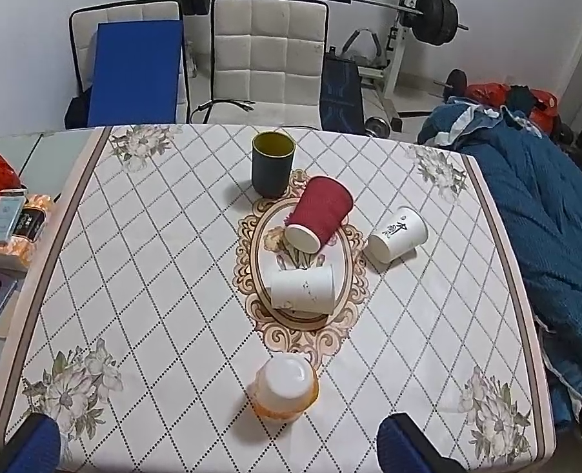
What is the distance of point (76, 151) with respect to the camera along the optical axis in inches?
29.36

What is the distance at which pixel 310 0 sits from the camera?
1.212 meters

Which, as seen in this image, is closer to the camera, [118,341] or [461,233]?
[118,341]

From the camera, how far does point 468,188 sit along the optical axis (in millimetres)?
825

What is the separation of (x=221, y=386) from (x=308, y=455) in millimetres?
146

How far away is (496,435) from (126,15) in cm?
149.8

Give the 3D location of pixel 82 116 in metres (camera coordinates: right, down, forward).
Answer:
(-0.694, -0.446, 1.200)

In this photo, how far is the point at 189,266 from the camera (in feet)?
1.959

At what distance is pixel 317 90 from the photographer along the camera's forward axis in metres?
1.422

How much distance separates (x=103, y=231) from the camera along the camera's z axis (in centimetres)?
61.8

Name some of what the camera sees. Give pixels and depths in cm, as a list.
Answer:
- dark cup (272, 164): 64.0 cm
- orange cup (283, 387): 41.2 cm

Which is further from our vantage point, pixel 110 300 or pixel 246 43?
pixel 246 43

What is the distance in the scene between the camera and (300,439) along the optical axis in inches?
17.97

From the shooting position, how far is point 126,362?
1.590 feet

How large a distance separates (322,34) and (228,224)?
3.128 feet

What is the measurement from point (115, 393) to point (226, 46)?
3.970 ft

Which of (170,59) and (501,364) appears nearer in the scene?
(501,364)

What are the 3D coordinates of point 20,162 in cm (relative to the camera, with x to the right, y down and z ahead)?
(-57.7, -18.8, 71.3)
